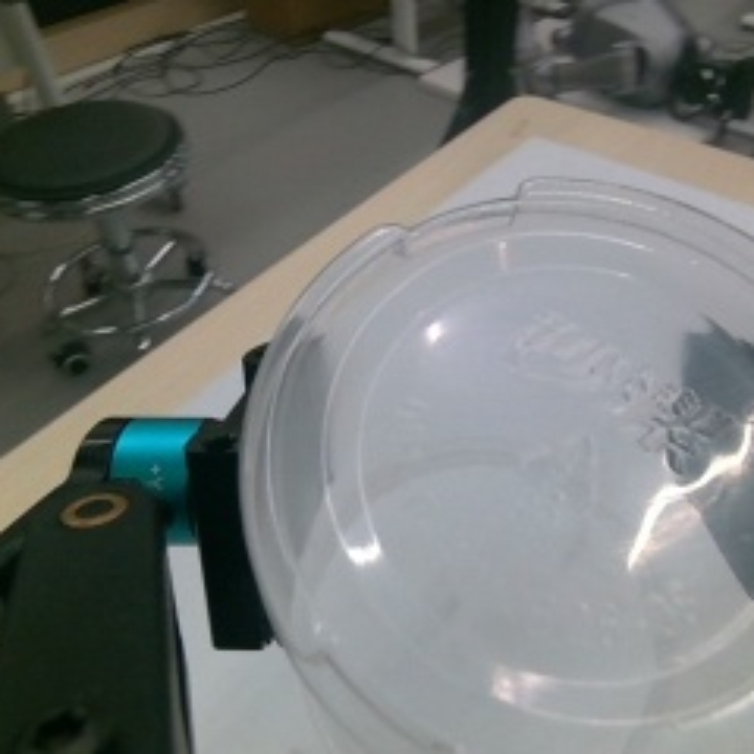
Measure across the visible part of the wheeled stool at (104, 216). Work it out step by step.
True span ~ 40.9 cm
Opposite edges: (60, 107), (150, 328)
Span in pixels = sqrt((150 - 60)**2 + (328 - 107)**2) = 239 px
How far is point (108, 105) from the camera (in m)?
1.168
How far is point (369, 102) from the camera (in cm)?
217.7
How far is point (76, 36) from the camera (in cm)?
226.0
